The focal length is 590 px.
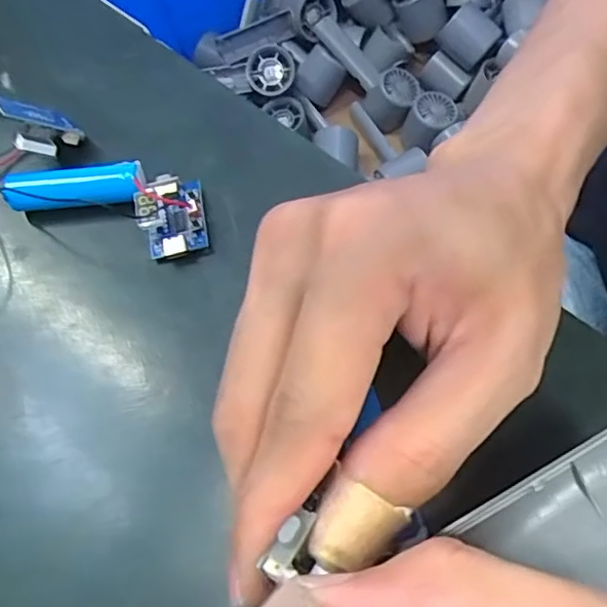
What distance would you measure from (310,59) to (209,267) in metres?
0.58

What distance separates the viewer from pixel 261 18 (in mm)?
704

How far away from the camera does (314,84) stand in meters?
0.73

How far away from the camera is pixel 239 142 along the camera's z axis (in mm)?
234

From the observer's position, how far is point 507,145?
0.596 feet

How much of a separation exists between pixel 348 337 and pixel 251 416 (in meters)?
0.03

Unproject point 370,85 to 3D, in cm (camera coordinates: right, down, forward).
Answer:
(8.2, -26.7, 71.6)

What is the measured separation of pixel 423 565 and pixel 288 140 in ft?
0.56

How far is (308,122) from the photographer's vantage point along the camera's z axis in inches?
28.05

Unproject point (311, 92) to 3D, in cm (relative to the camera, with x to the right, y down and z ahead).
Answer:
(1.0, -26.7, 74.1)

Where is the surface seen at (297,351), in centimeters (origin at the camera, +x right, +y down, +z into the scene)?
(-0.1, 1.0, 12.8)

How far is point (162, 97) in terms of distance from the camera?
0.819 feet

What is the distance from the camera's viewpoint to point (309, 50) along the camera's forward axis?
29.11 inches

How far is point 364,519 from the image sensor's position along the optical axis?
12.2cm

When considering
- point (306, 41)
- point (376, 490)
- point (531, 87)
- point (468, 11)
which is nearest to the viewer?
point (376, 490)

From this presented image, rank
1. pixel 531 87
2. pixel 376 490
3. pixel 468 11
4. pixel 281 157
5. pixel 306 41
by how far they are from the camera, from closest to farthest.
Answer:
pixel 376 490 < pixel 531 87 < pixel 281 157 < pixel 468 11 < pixel 306 41

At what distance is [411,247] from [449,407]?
0.04 metres

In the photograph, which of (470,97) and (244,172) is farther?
(470,97)

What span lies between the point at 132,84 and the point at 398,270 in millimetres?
191

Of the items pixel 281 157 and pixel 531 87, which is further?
pixel 281 157

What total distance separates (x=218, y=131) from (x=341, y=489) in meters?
0.16

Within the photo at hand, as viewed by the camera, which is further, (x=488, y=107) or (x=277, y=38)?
(x=277, y=38)

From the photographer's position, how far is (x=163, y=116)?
0.25 metres
